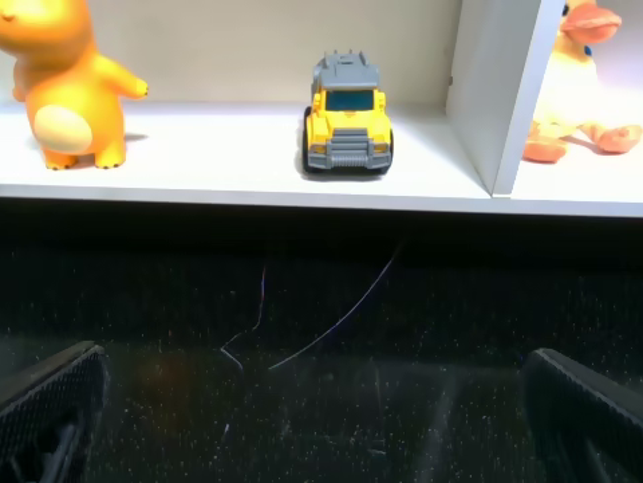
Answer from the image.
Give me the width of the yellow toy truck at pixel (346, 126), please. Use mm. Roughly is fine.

54 millimetres

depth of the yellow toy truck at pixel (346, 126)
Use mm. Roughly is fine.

283 millimetres

